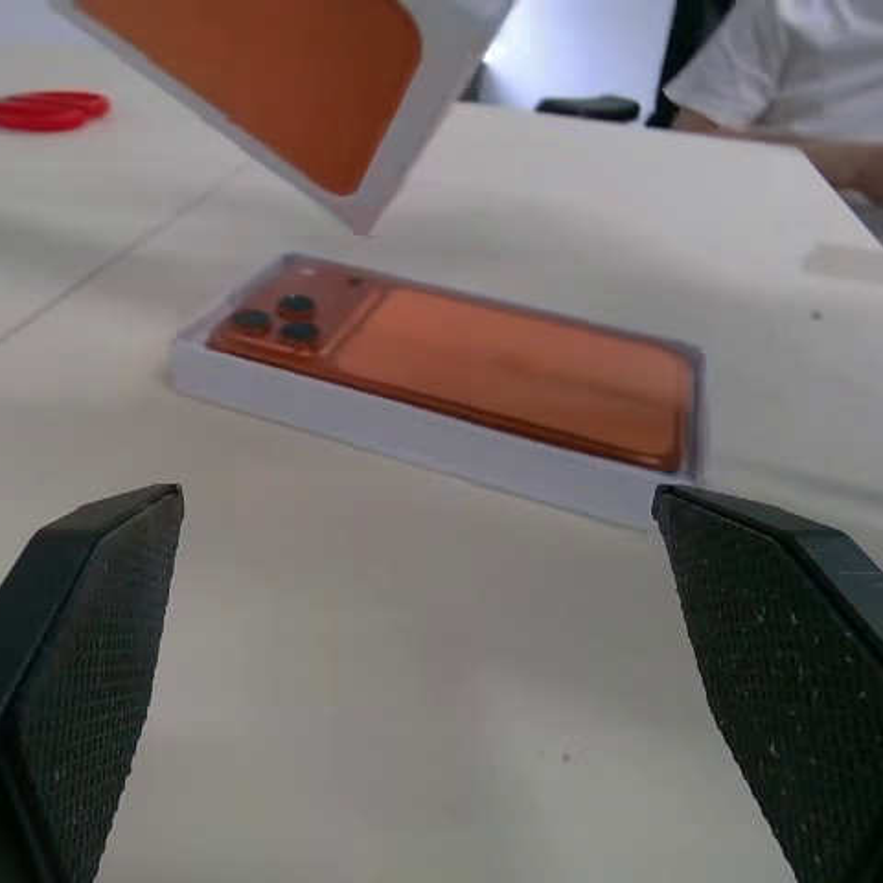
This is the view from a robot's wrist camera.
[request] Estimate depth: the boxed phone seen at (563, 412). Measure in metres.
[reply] 0.226 metres, roughly.
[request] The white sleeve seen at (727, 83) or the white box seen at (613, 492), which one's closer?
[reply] That would be the white box.
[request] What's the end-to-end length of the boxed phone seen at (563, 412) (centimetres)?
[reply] Somewhere around 17.6 centimetres.
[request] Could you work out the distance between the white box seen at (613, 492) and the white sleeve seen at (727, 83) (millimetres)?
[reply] Looks like 905 millimetres.
